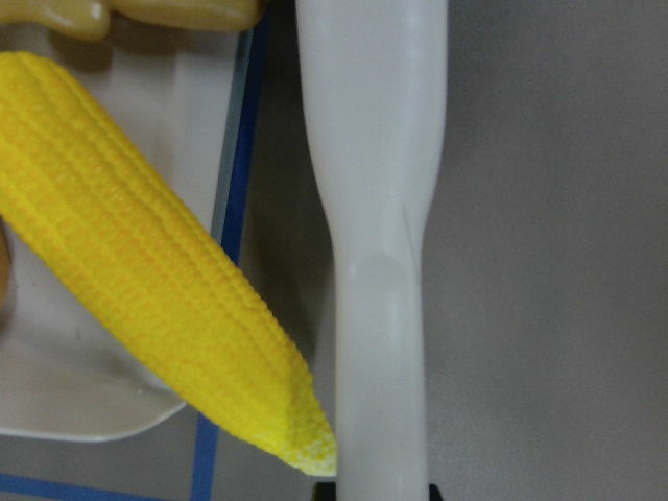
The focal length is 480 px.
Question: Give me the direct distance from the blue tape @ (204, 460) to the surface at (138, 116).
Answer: about 160 mm

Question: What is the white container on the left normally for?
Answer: Holding things

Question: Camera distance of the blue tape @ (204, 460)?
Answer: about 232 mm

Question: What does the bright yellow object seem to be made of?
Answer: It seems to be made of plastic.

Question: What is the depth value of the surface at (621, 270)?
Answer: about 203 mm

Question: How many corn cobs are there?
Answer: One

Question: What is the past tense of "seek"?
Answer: Sought

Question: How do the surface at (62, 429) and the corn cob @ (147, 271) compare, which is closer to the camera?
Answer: the corn cob @ (147, 271)

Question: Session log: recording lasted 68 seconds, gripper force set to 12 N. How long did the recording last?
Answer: The recording lasted 68 seconds.

